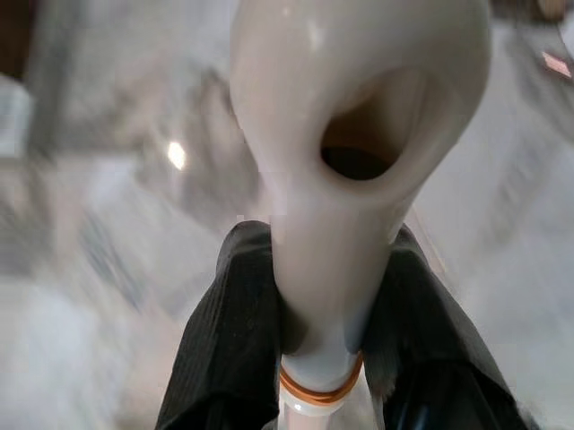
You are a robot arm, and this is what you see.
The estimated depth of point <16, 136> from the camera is 85 centimetres.
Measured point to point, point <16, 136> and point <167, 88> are 36 centimetres apart.
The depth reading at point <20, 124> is 85 centimetres.
